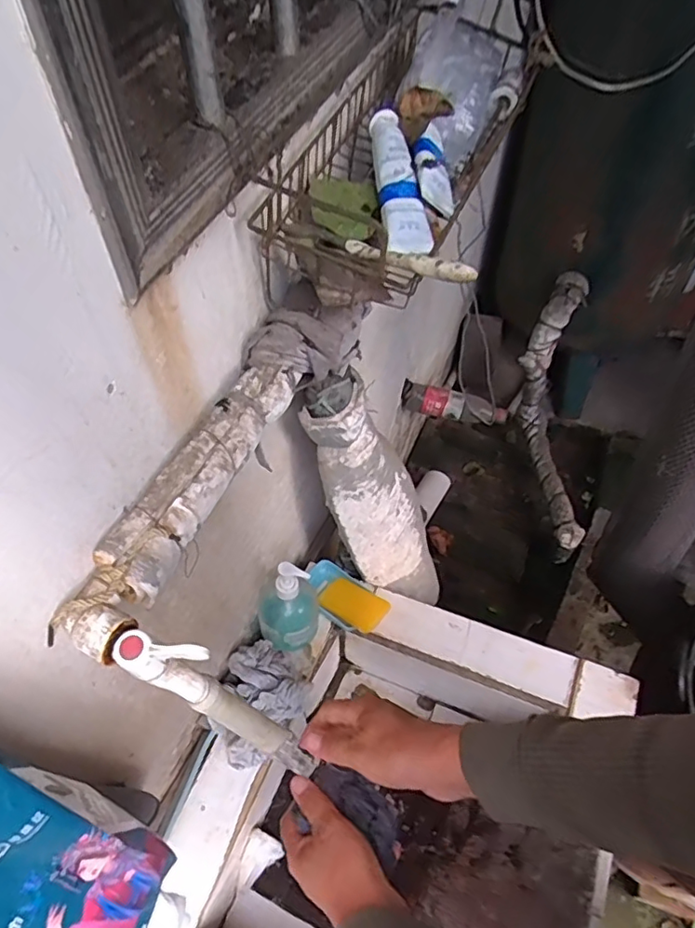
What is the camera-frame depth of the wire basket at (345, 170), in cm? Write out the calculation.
Edge pixels: (428, 6), (268, 293)
True size across the line of sight: about 30.7 cm
Size in the image = sqrt((428 - 268)^2 + (293 - 6)^2) = 329 px
Focal length: about 580 px
Distance = focal length * true size / size in the image = 580 * 30.7 / 329 = 54.1 cm
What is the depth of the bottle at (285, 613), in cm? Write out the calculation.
Edge pixels: (285, 562), (285, 653)
True size across the line of sight: about 12.5 cm
Size in the image = 653 - 562 = 91 px
Distance = focal length * true size / size in the image = 580 * 12.5 / 91 = 79.7 cm
